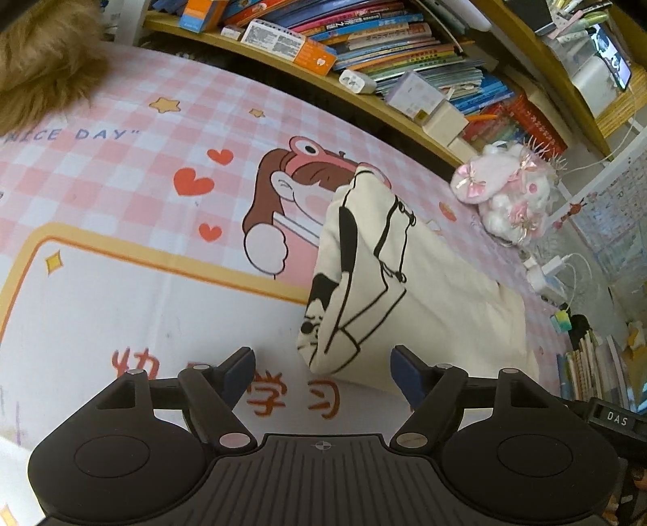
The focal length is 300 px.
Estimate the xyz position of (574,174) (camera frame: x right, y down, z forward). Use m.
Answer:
(0.595, -0.247, 0.502)

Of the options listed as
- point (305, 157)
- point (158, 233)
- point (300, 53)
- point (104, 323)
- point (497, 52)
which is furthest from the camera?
point (497, 52)

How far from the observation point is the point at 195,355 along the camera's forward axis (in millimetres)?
152

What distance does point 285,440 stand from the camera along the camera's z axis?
0.198 ft

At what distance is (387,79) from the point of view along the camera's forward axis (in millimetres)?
434

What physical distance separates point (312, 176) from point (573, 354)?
553 mm

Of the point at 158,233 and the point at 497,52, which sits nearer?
the point at 158,233

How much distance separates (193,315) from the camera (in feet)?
0.536

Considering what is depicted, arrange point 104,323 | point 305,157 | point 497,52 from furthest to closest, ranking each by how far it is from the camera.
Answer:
1. point 497,52
2. point 305,157
3. point 104,323

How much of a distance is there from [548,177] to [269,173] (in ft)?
1.603

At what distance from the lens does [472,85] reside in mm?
427

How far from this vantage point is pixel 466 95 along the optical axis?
0.446 meters

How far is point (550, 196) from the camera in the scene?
436 millimetres

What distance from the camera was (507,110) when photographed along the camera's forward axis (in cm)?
43.9

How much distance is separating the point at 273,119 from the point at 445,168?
375mm

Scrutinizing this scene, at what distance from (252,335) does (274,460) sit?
0.127 m

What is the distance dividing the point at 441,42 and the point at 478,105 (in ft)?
0.474

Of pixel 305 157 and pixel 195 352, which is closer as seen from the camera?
pixel 195 352

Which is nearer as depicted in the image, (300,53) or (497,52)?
(300,53)

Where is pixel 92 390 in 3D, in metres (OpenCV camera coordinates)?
(-0.116, 0.056, 0.110)

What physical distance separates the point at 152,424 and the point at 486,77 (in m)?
0.680

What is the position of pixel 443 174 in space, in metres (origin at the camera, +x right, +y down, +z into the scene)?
(0.240, -0.210, 0.548)

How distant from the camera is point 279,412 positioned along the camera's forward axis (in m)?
0.158
